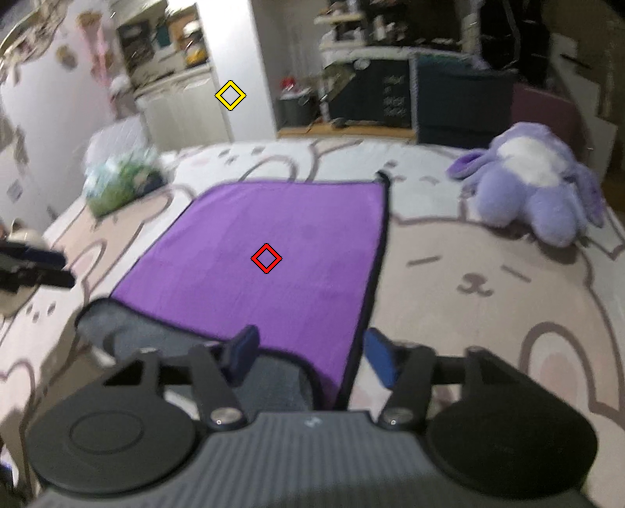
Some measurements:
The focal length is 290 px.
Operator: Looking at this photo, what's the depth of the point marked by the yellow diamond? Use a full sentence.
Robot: The point marked by the yellow diamond is at a depth of 1937mm.
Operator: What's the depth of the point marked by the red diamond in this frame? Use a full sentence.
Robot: The camera sees the point marked by the red diamond at a depth of 303mm.
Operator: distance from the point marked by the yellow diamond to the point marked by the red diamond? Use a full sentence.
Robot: The point marked by the red diamond lies at a distance from the point marked by the yellow diamond of about 2180mm.
